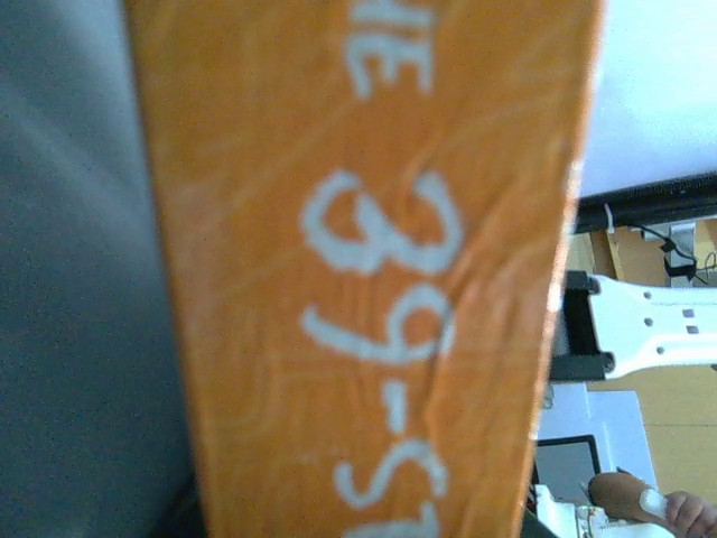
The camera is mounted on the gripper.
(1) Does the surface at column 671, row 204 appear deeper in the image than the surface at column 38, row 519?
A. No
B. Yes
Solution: B
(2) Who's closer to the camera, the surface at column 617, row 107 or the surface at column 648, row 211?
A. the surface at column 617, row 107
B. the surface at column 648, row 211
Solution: A
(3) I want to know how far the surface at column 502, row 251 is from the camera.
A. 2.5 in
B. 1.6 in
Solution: B
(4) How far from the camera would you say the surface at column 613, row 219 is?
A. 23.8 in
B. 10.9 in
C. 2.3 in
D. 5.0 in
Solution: A
